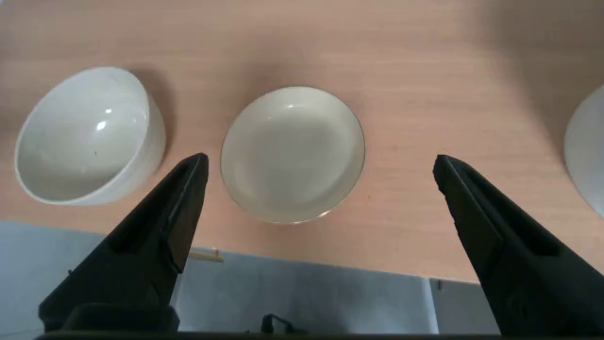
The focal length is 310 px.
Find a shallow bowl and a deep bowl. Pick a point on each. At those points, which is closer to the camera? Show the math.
Shallow bowl: at (293, 154), depth ≈ 32.9 cm
Deep bowl: at (90, 132), depth ≈ 36.5 cm
Comparison: 32.9 < 36.5
Answer: shallow bowl
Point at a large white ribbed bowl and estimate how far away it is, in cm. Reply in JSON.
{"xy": [587, 151], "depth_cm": 24.9}
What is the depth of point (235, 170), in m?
0.319
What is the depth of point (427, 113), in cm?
31.5
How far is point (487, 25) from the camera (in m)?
0.336
